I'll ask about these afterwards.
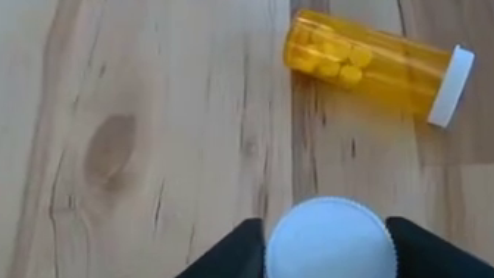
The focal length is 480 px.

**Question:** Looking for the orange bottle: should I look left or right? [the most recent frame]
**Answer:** Right

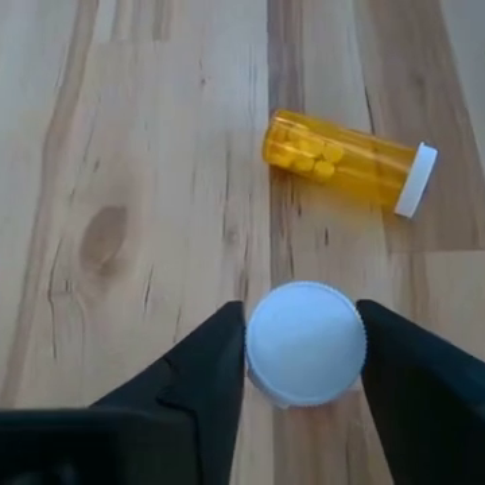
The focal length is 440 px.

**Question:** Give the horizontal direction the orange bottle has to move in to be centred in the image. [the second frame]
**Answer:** Left

